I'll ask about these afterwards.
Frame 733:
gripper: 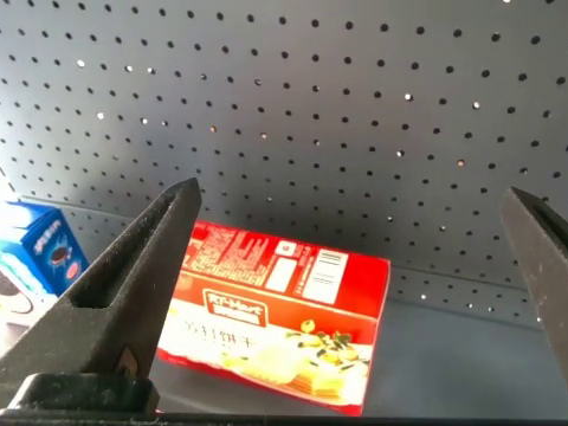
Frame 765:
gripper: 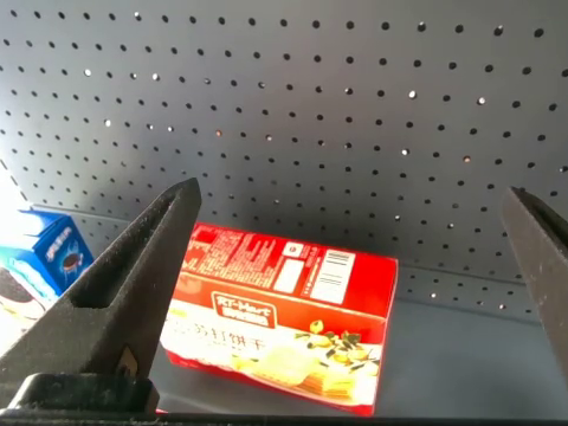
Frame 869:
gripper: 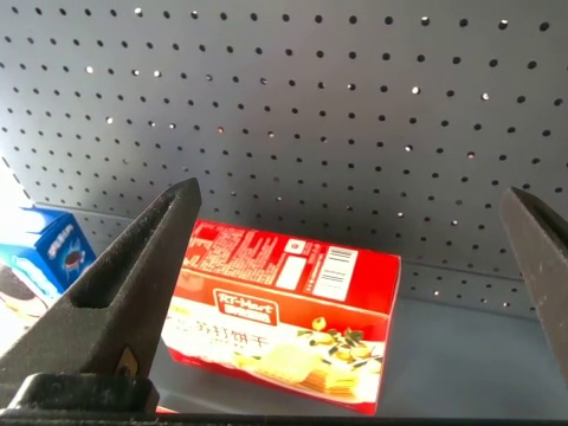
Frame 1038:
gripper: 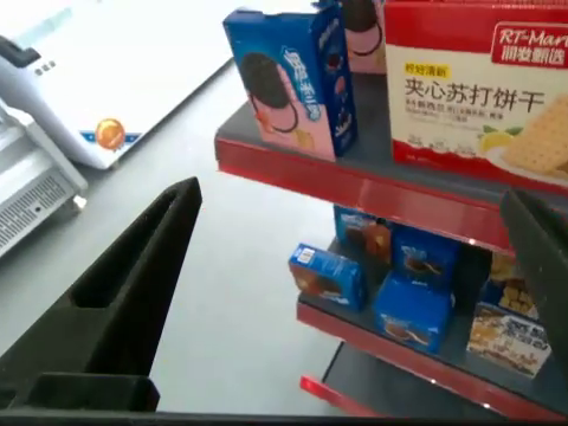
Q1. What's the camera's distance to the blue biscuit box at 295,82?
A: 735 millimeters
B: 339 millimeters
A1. B: 339 millimeters

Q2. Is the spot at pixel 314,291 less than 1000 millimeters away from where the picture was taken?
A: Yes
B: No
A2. A: Yes

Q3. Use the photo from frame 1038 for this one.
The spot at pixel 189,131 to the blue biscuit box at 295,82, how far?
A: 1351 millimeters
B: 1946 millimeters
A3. B: 1946 millimeters

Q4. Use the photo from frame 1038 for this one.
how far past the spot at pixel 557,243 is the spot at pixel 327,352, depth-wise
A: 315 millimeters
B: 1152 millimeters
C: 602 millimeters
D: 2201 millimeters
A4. B: 1152 millimeters

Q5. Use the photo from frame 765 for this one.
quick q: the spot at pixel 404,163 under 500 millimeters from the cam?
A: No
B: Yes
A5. B: Yes

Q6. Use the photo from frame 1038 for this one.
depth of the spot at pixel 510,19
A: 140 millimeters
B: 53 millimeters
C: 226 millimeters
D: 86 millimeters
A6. C: 226 millimeters

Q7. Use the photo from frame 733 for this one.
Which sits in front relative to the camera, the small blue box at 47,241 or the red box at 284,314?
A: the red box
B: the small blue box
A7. A: the red box

